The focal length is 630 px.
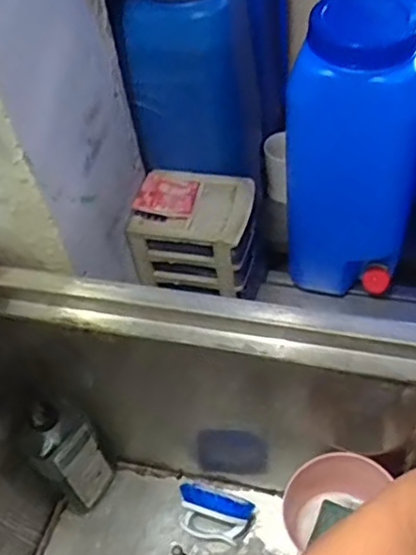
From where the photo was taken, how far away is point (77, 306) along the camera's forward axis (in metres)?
0.74

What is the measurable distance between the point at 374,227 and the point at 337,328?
0.987 feet

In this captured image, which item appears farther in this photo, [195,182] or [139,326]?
[195,182]

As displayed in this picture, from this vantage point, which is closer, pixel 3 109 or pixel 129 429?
pixel 3 109

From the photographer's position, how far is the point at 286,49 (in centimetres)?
116.1

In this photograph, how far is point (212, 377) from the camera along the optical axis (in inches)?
42.50

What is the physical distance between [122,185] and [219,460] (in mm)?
455

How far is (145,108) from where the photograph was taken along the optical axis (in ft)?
3.05

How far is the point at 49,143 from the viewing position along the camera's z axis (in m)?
0.70

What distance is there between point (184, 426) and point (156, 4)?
0.66 meters

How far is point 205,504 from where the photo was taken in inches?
36.51

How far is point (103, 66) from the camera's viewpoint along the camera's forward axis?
814 millimetres

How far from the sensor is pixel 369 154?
0.81 metres

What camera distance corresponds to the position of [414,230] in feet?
3.29

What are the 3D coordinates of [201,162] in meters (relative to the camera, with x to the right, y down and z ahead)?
(-0.008, -0.181, 1.017)

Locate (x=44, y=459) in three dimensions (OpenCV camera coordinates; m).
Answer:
(-0.219, 0.247, 0.858)

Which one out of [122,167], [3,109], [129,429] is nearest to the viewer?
[3,109]

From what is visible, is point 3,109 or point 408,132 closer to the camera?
point 3,109

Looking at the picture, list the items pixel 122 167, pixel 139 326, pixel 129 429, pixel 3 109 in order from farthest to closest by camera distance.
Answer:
pixel 129 429 → pixel 122 167 → pixel 139 326 → pixel 3 109

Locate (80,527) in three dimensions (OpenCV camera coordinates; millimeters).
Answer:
(-203, 399, 998)

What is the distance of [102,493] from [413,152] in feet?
2.34

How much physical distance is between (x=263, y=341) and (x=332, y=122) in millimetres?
296

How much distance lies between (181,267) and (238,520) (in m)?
0.39
